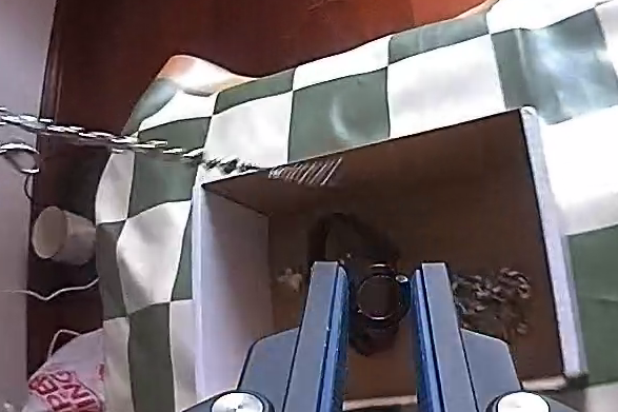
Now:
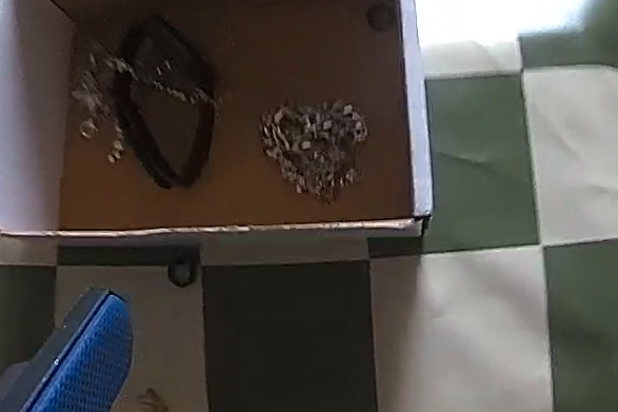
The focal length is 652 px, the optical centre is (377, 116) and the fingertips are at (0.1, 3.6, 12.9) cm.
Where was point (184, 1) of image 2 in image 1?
[362, 193]
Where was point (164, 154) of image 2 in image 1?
[361, 328]
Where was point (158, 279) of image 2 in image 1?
out of view
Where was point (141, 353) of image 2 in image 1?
out of view
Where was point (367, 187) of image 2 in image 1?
[534, 341]
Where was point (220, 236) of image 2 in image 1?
[415, 398]
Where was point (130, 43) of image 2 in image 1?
[317, 236]
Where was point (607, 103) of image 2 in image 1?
out of view
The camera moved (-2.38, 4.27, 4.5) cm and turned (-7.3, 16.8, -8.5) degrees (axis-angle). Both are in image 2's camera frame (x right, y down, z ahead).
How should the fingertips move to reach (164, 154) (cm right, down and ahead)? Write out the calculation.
Same point in image 1: (361, 328)
Lens distortion: too large to triangulate
Depth ≈ 29.0 cm
Right of the camera ≈ -9.8 cm
Down from the camera ≈ 1.7 cm
From the fingertips = (right, down, depth) - fingertips = (-9.8, 1.7, 29.0) - (0.1, 3.6, 12.9) = (-9.9, -1.9, 16.1) cm
Is that point where the fingertips would close? no
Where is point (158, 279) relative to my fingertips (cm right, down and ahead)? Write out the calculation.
Same point in image 1: out of view, so can't triangulate
Depth ≈ 27.8 cm
Right of the camera ≈ -9.9 cm
Down from the camera ≈ 7.4 cm
From the fingertips = (right, down, depth) - fingertips = (-9.9, 7.4, 27.8) - (0.1, 3.6, 12.9) = (-10.0, 3.8, 14.9) cm
Is that point where the fingertips would close? no
